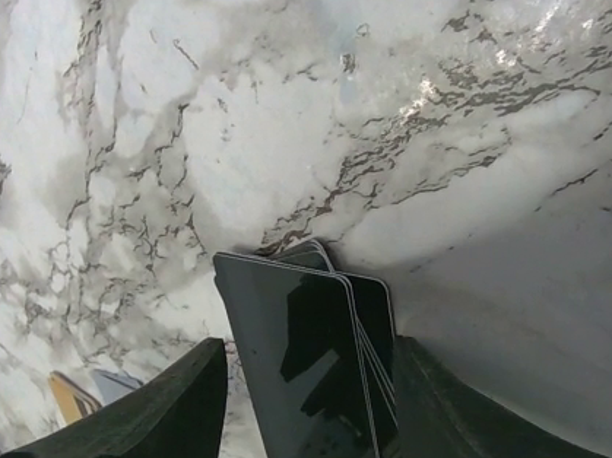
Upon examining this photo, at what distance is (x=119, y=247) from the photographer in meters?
0.235

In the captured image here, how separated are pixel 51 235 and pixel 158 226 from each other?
97mm

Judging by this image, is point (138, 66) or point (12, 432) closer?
point (138, 66)

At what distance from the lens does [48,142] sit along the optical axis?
0.790ft

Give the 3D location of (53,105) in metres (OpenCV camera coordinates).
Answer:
(-0.096, -0.047, 0.226)

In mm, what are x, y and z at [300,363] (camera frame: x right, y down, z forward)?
(-2, 42, 174)

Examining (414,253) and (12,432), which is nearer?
(414,253)

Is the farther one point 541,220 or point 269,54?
point 269,54

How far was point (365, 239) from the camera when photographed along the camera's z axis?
0.143 m

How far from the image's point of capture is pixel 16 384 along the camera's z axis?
44.9 centimetres

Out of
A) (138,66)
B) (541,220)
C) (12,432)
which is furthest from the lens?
(12,432)

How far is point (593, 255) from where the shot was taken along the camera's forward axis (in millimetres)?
106

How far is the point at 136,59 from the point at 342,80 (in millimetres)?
79

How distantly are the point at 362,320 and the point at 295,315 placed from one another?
2.4 centimetres

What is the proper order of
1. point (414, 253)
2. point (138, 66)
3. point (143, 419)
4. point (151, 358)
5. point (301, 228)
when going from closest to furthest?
point (143, 419)
point (414, 253)
point (301, 228)
point (138, 66)
point (151, 358)

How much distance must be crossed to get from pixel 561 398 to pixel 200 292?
128 millimetres

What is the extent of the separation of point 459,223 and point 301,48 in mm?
54

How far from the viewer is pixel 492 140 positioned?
111 millimetres

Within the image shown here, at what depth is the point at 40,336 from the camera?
1.163 feet

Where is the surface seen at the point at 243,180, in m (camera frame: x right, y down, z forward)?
(-0.018, -0.014, 0.167)

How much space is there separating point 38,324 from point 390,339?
0.893ft

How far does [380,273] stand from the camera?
144mm

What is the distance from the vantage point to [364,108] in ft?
0.424
